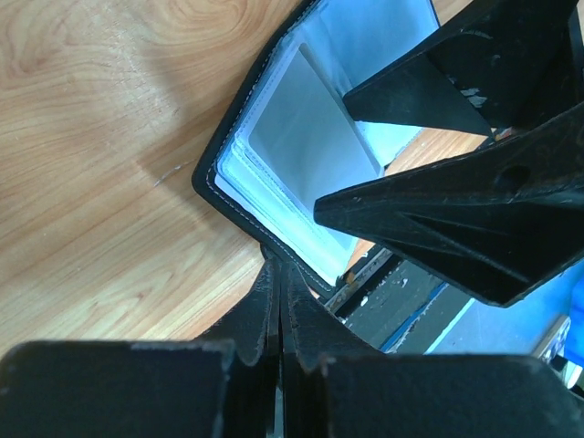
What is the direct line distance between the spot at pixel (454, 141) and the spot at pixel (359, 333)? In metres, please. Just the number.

0.15

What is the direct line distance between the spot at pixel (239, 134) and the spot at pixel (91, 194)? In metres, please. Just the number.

0.06

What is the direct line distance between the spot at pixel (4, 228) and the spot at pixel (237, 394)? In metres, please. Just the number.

0.12

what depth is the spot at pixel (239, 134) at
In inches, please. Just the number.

6

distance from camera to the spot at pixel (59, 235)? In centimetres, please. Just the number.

14

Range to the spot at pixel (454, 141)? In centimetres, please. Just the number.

28

